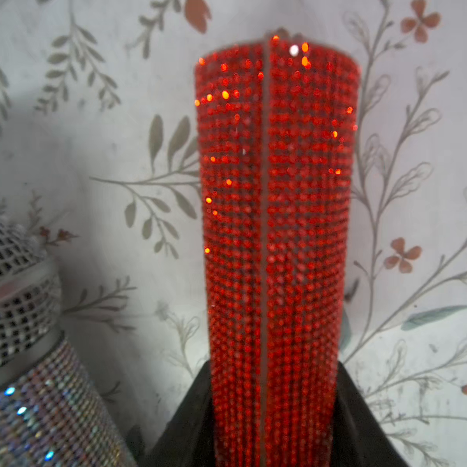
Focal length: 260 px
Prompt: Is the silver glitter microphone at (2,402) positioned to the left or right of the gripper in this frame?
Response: left

